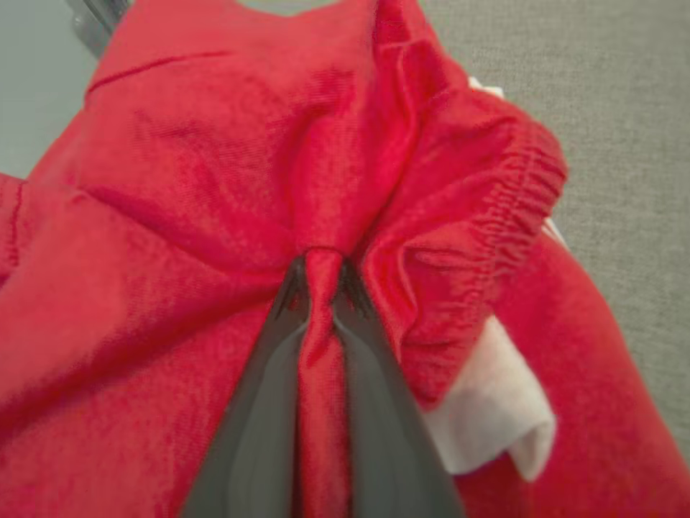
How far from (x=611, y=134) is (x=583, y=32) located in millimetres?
69

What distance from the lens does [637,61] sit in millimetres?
160

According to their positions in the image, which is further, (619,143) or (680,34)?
(680,34)

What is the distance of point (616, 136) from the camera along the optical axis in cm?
14.5

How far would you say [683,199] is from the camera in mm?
129

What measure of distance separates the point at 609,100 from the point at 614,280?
84 mm

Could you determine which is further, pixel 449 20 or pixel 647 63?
pixel 449 20

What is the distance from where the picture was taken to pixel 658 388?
4.25 inches

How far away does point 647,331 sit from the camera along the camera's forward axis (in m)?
0.114

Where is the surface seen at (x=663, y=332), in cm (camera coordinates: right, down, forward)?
(9.7, 2.3, 11.3)

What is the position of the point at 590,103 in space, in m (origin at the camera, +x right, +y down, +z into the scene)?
(0.104, -0.066, 0.154)

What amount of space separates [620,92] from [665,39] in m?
0.045

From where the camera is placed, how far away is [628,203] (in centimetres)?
13.2

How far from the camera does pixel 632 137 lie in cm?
14.3

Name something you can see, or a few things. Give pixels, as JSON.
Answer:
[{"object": "garment", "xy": [197, 215]}]

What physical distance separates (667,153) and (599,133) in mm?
24

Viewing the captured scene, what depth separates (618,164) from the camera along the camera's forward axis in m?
0.139
